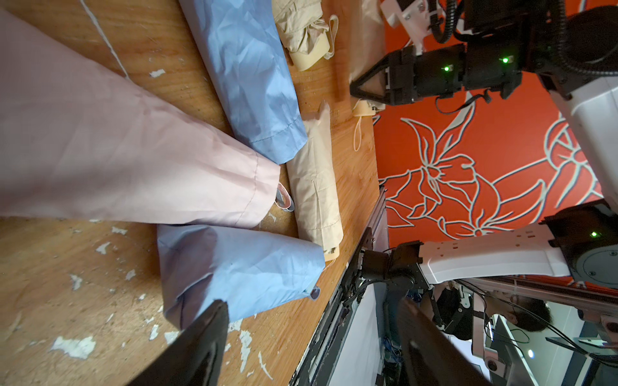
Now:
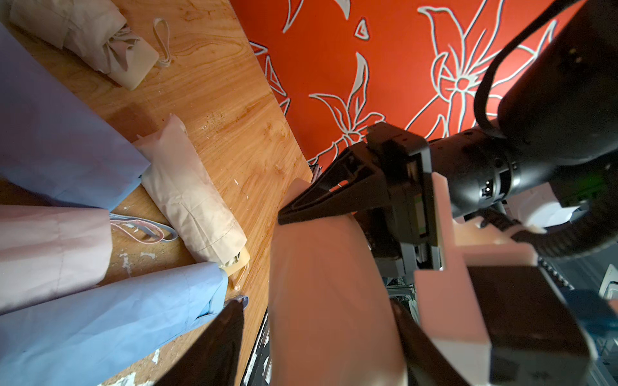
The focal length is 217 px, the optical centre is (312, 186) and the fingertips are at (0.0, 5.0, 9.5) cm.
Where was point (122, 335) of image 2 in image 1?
[272, 282]
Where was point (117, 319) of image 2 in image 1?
[272, 265]
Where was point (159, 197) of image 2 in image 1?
[298, 170]
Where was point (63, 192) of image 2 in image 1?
[260, 140]
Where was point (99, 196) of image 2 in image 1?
[281, 153]
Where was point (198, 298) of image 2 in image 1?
[310, 273]
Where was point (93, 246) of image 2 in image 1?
[267, 194]
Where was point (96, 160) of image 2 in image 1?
[287, 121]
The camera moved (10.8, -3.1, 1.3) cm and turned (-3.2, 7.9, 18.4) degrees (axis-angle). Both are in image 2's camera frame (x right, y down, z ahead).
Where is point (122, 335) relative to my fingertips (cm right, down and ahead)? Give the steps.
Match in image 1: (272, 282)
Lens distortion: small
Corrected for the turn = (272, 282) rotated by (3.2, -7.9, -18.4) degrees = (273, 283)
Disparity in x = 273 - 122 = 151 px
Pixels from centre = 273 - 312 = -39 px
Depth = (focal length * move right - pixels from centre * move ahead) / disparity = (217 * 10.8 - (-39) * 1.3) / 151 = (2343.6 - (-50.7)) / 151 = 2394.3 / 151 = 15.9 cm
Right of the camera ~ -14.0 cm
Down from the camera ~ 10.3 cm
From the fingertips = (right, down, depth) - fingertips = (-14.0, 10.3, 15.9) - (0.0, 5.0, 9.5) = (-14.0, 5.3, 6.4) cm
Would the fingertips close on that exact spot? no
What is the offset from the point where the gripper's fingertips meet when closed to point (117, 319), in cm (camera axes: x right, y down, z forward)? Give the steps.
Match in image 1: (272, 265)
Lens distortion: small
Corrected for the turn = (272, 265) rotated by (3.2, -7.9, -18.4) degrees = (267, 267)
Disparity in x = 267 - 117 = 150 px
Pixels from centre = 267 - 312 = -45 px
Depth = (focal length * move right - pixels from centre * move ahead) / disparity = (217 * 10.8 - (-45) * 1.3) / 150 = (2343.6 - (-58.5)) / 150 = 2402.1 / 150 = 16.0 cm
Right of the camera ~ -14.5 cm
Down from the camera ~ 9.2 cm
From the fingertips = (right, down, depth) - fingertips = (-14.5, 9.2, 16.0) - (0.0, 5.0, 9.5) = (-14.5, 4.2, 6.5) cm
Would the fingertips close on that exact spot? no
